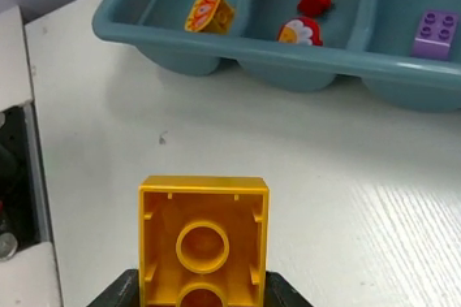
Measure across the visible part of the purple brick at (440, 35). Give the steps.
Physical span ≈ 3.0 cm
Edge pixels: (418, 30), (452, 39)
Apparent span = √((452 − 418)² + (39 − 30)²) = 35 px
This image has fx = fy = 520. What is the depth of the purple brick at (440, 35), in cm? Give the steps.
Distance from the camera = focal length × physical span / apparent span = 520 × 3.0 / 35 = 44.6 cm
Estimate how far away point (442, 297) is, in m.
0.39
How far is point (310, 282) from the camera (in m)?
0.42
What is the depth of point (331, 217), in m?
0.44
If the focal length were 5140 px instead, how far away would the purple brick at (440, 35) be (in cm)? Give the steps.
Distance from the camera = focal length × physical span / apparent span = 5140 × 3.0 / 35 = 440.6 cm
